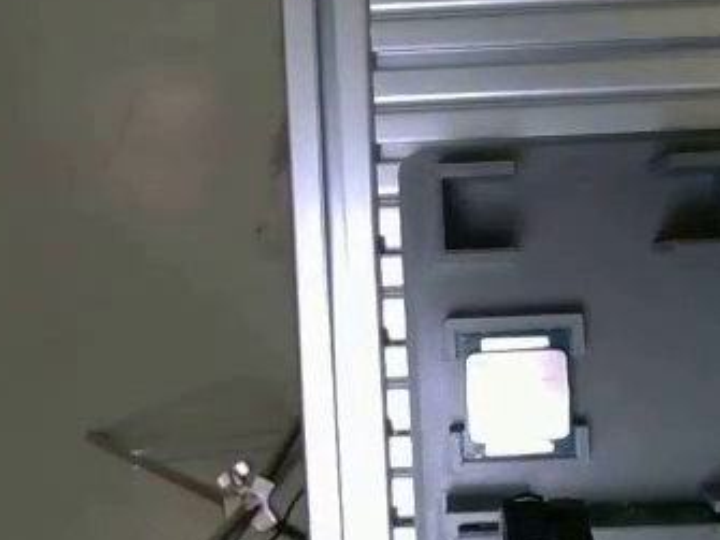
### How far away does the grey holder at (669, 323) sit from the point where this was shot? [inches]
13 inches

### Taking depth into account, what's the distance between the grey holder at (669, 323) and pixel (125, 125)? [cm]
105 centimeters

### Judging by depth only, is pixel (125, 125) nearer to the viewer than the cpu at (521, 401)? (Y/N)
N

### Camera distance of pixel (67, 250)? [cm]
127 centimeters

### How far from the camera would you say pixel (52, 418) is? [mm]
1272 millimeters

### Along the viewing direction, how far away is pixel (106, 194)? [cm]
126 centimeters

